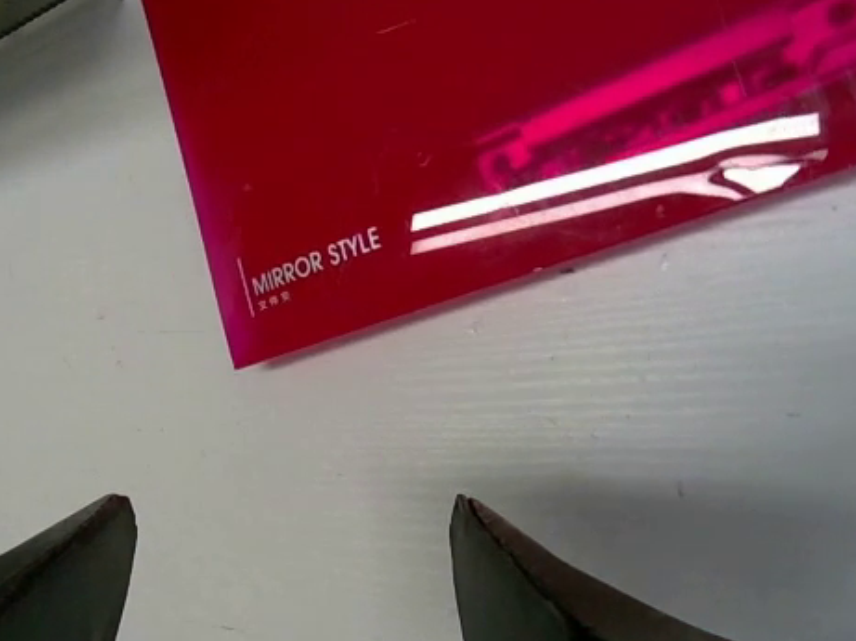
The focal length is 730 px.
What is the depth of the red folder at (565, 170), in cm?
22.9
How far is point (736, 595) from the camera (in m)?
0.22
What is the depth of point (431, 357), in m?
0.25
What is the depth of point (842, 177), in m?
0.18
